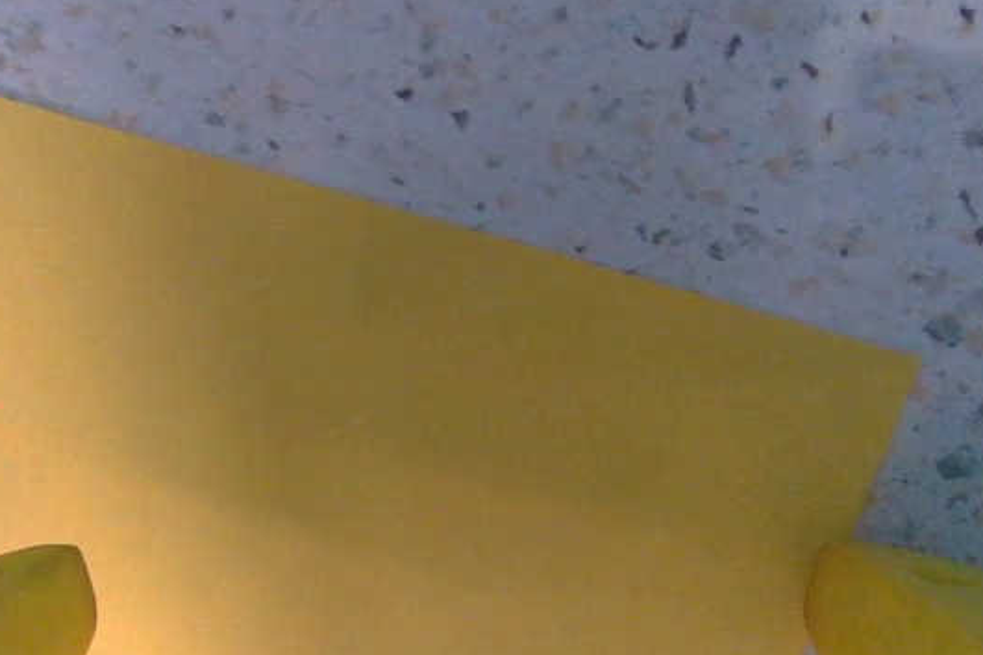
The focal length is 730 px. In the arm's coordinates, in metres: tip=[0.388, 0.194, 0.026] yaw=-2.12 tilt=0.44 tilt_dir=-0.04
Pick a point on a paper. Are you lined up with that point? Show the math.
Paper: pixel (398, 480)
Spot straight below the gripper: (466, 541)
Offset right in the image ≈ -0.010 m
Offset up in the image ≈ 0.009 m
Image right, in the arm's axes = (cos(yaw), sin(yaw)) = (cos(-2.12), sin(-2.12)) = (-0.522, -0.853)
Image up, in the arm's axes = (-sin(yaw), cos(yaw)) = (0.853, -0.522)
Move = offset right × image right + offset up × image up = -0.010 × (-0.522, -0.853) + 0.009 × (0.853, -0.522) = (0.013, 0.004) m
Goal = tip + move = (0.388, 0.194) + (0.013, 0.004) = (0.401, 0.198) m
Distance to move = √(0.013² + 0.004²) = 0.014 m
Lined up (within 0.02 m)? 0.014 < 0.02, so yes
